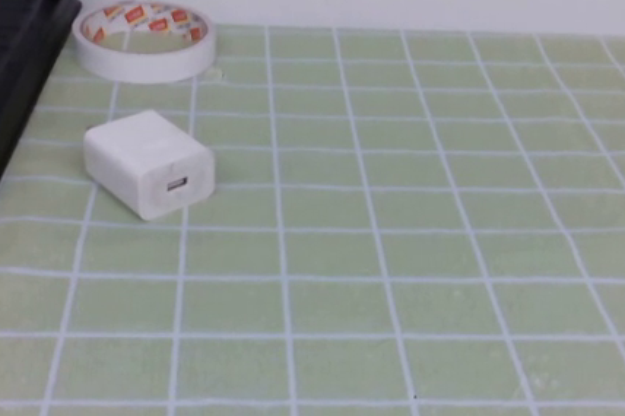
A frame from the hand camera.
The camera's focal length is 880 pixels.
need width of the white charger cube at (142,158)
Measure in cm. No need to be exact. 6
